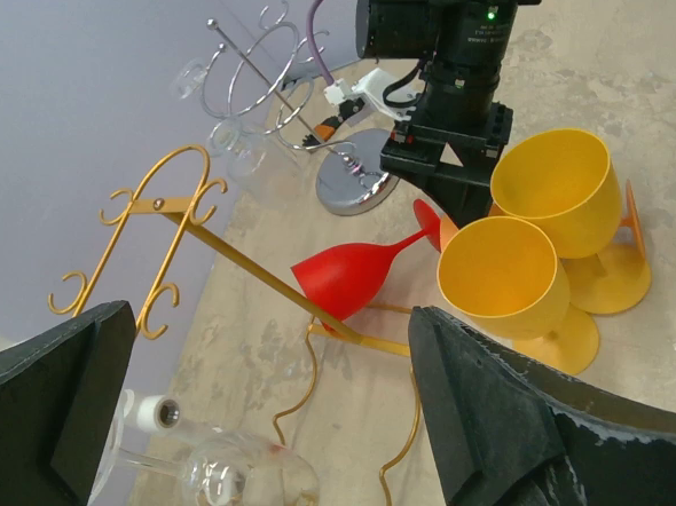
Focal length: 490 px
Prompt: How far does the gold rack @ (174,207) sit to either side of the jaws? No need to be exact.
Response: left: 7 centimeters

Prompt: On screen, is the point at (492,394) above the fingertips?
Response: no

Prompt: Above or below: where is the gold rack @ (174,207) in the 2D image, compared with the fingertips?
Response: above

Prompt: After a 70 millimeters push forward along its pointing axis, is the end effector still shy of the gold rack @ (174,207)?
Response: yes

